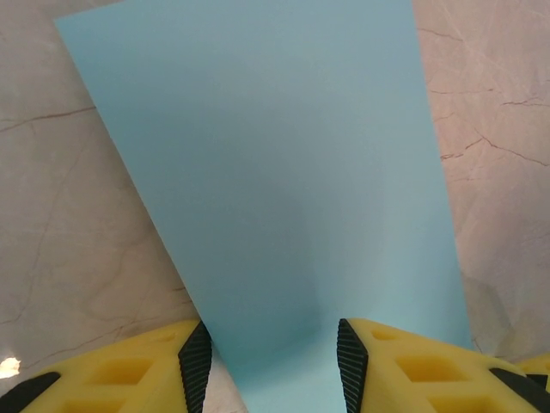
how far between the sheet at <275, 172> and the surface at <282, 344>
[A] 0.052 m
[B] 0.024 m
A
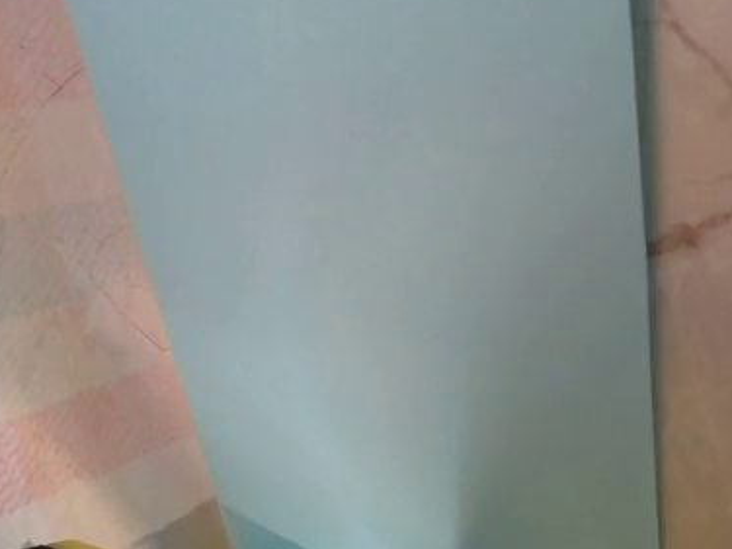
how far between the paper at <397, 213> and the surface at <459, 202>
0.010 m
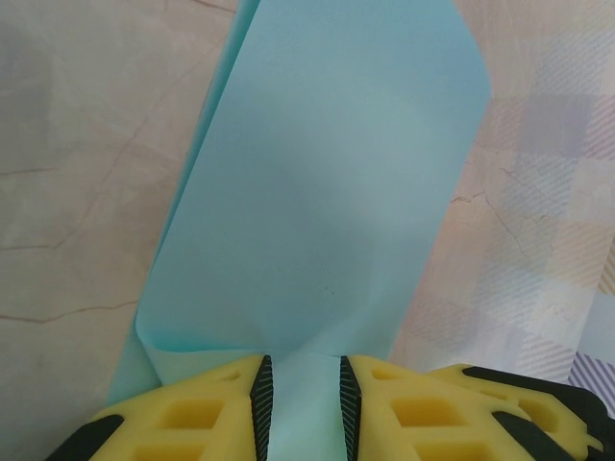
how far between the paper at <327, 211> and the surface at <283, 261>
0.017 m
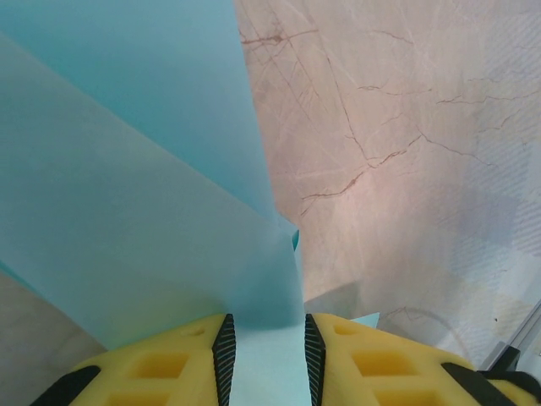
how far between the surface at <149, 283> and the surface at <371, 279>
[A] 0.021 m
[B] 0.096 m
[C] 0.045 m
B
